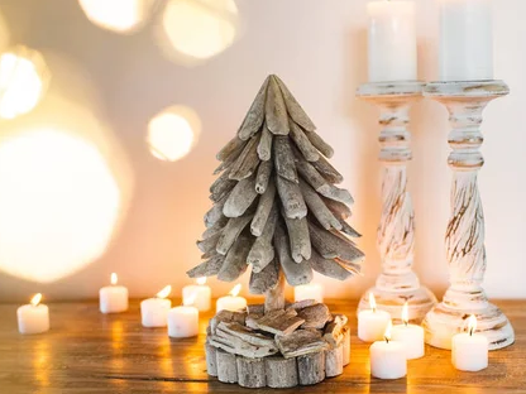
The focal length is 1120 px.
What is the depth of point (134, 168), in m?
1.487
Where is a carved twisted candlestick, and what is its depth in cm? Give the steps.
Location: (465, 220)
Edge pixels: (448, 349), (465, 81)
Size in pixels = sqrt((465 - 448)^2 + (349 - 81)^2) = 269 px
True size: about 30.4 cm
Distance from the camera = focal length * true size / size in pixels = 1120 * 30.4 / 269 = 126.6 cm
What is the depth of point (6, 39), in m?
1.495
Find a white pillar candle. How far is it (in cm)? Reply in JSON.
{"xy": [465, 32], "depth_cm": 123.8}
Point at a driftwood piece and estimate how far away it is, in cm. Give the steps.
Location: (276, 110)
Edge pixels: (269, 77), (280, 134)
Size in pixels = sqrt((280 - 269)^2 + (134 - 77)^2) = 58 px
True size: about 6.2 cm
Distance from the camera = focal length * true size / size in pixels = 1120 * 6.2 / 58 = 119.7 cm
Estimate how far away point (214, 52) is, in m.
1.461
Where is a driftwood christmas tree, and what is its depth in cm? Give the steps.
Location: (278, 248)
Edge pixels: (276, 76), (276, 387)
Size in pixels = 387 - 76 = 311 px
True size: about 33.4 cm
Distance from the camera = focal length * true size / size in pixels = 1120 * 33.4 / 311 = 120.3 cm
